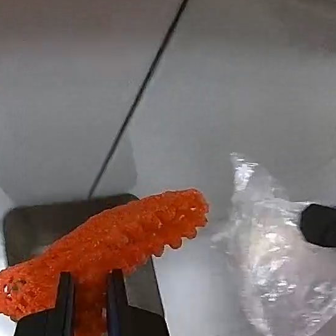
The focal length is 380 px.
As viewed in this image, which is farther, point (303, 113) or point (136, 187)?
point (136, 187)

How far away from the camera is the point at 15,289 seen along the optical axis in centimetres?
11.5

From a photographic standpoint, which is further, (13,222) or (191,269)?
(191,269)

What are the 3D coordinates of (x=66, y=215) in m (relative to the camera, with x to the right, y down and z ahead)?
(-0.140, 0.066, 0.507)

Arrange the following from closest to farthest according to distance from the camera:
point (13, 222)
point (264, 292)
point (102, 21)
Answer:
point (264, 292) → point (102, 21) → point (13, 222)

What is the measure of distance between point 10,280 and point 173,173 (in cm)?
37.8

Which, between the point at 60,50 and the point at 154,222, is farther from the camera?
the point at 60,50

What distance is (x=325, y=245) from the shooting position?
15.9 cm

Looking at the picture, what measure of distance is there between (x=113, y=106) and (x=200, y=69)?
76mm

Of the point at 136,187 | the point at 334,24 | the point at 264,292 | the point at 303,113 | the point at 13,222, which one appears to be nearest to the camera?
the point at 264,292

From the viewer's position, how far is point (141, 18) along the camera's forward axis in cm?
20.9

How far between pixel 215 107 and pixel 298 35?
0.107 meters

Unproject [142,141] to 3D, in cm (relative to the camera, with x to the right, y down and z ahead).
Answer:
(-2.5, -2.6, 37.7)

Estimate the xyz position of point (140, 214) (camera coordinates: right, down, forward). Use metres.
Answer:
(-0.011, 0.018, 0.148)

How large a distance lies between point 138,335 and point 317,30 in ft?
0.802

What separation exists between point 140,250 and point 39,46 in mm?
141

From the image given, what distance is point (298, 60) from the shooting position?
0.285m

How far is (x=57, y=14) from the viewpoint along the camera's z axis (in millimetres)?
188

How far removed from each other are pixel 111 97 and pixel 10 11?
0.391 feet

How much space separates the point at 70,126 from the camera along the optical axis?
0.313 metres

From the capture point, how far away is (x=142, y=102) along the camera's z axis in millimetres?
304

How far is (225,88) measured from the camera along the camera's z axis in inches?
12.05

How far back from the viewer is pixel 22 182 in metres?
0.410
